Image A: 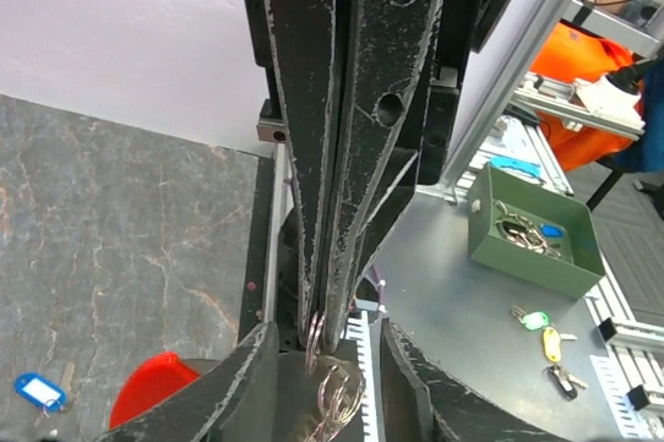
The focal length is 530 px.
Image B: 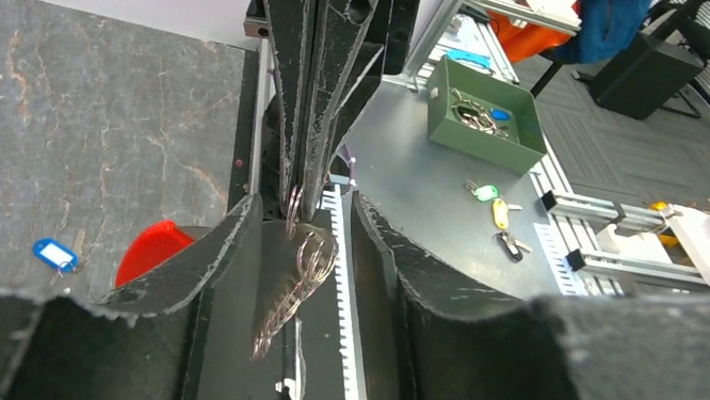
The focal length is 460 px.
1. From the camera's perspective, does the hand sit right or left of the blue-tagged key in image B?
right
